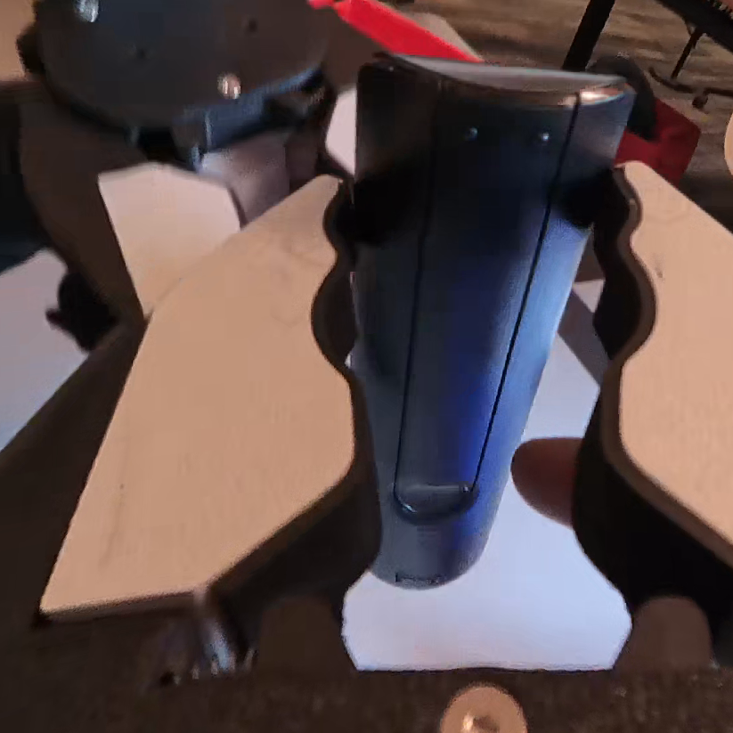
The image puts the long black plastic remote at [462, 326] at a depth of one hundred thirty millimetres.
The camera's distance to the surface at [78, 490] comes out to eighty millimetres.
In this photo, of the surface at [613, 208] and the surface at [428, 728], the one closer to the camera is the surface at [428, 728].
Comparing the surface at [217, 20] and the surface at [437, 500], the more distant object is the surface at [217, 20].
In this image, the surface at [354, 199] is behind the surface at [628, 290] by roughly thirty-three millimetres.
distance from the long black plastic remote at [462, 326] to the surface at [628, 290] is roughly forty-one millimetres
